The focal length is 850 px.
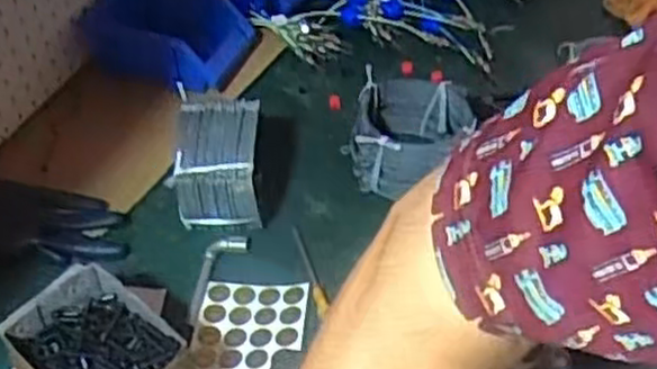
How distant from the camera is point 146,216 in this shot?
0.917 meters

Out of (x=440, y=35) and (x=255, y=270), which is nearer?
(x=255, y=270)

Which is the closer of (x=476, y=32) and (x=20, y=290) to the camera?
(x=20, y=290)

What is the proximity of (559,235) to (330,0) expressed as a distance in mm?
840

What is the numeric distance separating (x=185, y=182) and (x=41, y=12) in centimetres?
28.6

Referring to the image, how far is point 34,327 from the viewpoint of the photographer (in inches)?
28.25

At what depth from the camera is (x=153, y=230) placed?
905mm

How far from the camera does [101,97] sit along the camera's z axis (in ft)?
3.109

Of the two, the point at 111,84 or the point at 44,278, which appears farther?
the point at 111,84

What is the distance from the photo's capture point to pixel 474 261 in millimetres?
322

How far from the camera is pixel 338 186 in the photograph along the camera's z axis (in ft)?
3.022

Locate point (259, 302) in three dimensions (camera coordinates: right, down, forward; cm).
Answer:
(-6.8, 11.5, 83.2)

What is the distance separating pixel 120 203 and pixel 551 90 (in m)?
0.711

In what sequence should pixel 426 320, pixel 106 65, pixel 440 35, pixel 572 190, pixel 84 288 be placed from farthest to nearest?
pixel 440 35
pixel 106 65
pixel 84 288
pixel 426 320
pixel 572 190

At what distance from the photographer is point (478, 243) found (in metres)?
0.320

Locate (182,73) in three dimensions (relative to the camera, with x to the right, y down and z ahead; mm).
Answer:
(-169, -128, 979)

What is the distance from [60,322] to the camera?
0.727 metres

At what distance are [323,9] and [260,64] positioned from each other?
114 mm

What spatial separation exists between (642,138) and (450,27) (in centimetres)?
87.3

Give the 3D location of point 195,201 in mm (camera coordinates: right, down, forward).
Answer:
(-131, 17, 828)

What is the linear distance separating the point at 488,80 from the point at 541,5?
175 millimetres

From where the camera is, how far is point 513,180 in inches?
12.03

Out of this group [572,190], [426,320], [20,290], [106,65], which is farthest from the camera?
[106,65]
